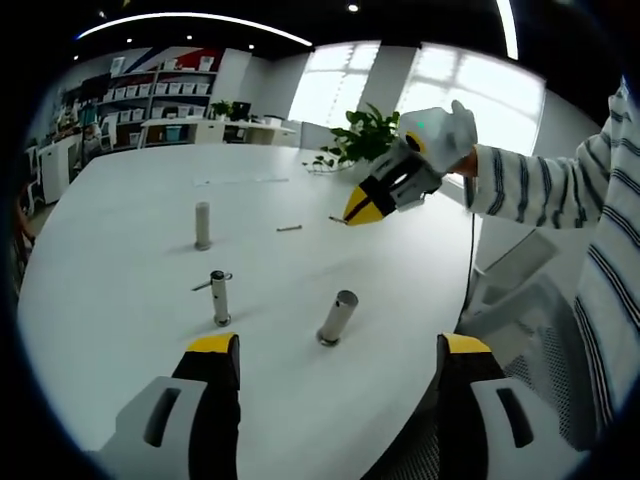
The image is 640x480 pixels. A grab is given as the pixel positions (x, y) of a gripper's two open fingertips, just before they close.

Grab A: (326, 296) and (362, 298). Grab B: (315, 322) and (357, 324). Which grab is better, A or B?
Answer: B

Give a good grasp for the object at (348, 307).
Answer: [[317, 309], [356, 328]]

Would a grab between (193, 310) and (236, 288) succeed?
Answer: Yes

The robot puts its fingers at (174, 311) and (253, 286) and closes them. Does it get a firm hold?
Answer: Yes

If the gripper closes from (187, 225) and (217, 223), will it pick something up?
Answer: Yes

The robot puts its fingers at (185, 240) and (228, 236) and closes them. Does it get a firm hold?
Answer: No

